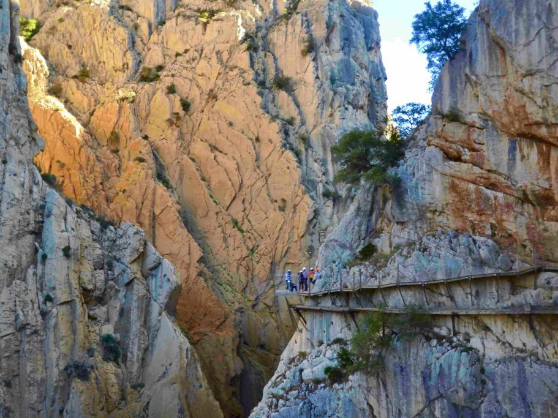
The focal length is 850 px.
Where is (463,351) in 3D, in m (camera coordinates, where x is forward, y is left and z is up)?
(29.72, -6.48, -5.02)

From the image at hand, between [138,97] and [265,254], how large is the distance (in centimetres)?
1438

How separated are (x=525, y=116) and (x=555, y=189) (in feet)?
9.72

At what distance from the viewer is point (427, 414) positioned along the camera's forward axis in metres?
30.3

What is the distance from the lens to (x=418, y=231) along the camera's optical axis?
34373mm

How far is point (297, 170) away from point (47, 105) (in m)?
17.1

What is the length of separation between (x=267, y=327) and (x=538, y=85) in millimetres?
28607

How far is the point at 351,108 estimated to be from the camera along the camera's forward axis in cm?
5951

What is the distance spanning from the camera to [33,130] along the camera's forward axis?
46413 mm

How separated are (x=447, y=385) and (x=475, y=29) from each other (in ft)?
47.2

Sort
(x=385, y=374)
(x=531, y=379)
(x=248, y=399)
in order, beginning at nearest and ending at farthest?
1. (x=531, y=379)
2. (x=385, y=374)
3. (x=248, y=399)

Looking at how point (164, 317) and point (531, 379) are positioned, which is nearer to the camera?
point (531, 379)

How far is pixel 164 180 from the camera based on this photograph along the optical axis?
187 feet

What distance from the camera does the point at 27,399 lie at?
137 ft

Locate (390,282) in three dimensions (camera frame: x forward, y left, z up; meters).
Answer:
(34.35, -4.52, -2.98)

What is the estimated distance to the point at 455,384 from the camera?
97.0 ft

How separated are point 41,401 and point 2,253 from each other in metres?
7.66

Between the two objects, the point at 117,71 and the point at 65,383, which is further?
the point at 117,71

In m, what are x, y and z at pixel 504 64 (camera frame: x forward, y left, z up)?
(32.55, -8.68, 5.57)

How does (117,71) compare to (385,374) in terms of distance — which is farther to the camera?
(117,71)

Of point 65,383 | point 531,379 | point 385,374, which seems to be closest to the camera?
point 531,379

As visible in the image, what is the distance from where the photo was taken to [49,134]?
5575 cm

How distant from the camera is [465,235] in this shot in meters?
32.6
